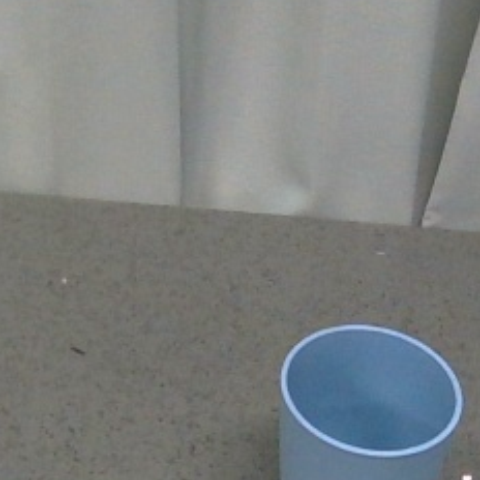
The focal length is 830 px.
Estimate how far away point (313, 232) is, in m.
0.653
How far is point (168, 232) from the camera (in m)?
0.642
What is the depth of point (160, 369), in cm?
51.4
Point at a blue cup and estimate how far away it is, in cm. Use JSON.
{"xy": [369, 398], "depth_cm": 40.9}
